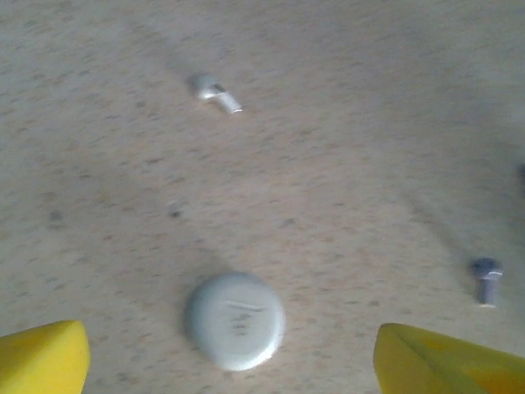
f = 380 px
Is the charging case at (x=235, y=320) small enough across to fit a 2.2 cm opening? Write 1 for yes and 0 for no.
0

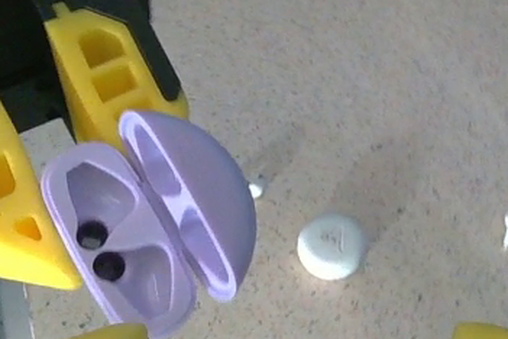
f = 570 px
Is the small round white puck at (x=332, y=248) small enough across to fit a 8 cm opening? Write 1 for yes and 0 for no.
1

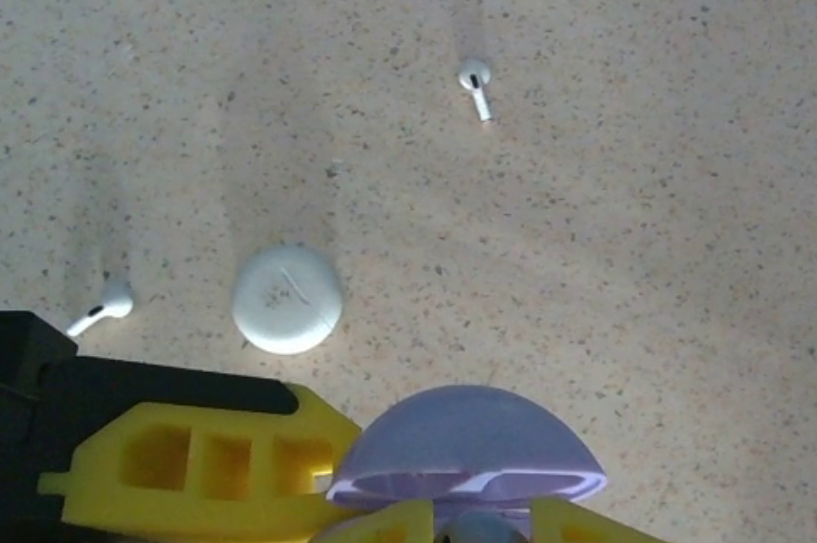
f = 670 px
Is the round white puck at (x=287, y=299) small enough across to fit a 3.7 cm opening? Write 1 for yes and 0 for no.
0

